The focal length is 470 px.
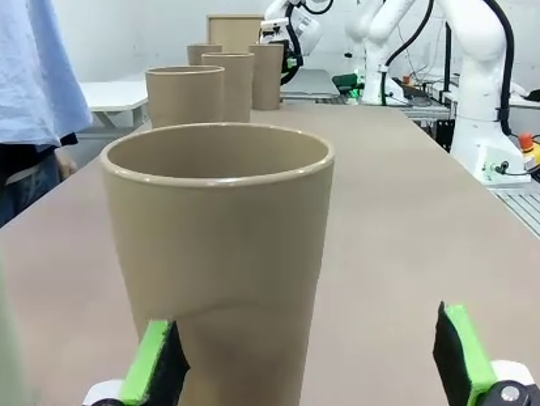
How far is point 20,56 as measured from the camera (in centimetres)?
64.8

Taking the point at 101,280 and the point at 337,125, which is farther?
the point at 337,125

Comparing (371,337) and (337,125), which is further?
(337,125)

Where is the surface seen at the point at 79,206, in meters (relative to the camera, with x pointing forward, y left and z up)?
(0.549, 0.235, -0.004)

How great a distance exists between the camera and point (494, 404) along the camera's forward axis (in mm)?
82

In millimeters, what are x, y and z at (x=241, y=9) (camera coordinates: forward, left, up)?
(3419, 220, 1480)

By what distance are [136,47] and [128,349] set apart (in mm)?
3490

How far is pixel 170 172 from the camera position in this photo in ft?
0.677

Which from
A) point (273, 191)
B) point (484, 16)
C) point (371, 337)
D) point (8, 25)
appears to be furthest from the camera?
point (484, 16)

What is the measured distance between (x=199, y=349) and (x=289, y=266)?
42 millimetres

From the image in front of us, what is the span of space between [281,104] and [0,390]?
1.107 m

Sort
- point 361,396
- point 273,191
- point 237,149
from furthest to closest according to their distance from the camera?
point 361,396 > point 237,149 > point 273,191

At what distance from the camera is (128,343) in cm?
30.5

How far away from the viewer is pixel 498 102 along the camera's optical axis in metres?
0.997

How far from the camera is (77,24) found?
2380mm

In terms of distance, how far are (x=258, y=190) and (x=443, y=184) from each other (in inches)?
21.76

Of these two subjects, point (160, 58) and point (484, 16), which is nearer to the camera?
point (484, 16)

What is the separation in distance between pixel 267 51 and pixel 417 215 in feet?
2.298

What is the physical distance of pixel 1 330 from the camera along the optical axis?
21.2cm

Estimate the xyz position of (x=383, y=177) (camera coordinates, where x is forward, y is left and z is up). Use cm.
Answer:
(65.1, -16.0, 3.6)

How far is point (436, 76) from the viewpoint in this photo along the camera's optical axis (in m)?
2.904

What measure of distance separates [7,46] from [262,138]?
24.18 inches

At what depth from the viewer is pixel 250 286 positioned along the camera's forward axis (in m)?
0.147
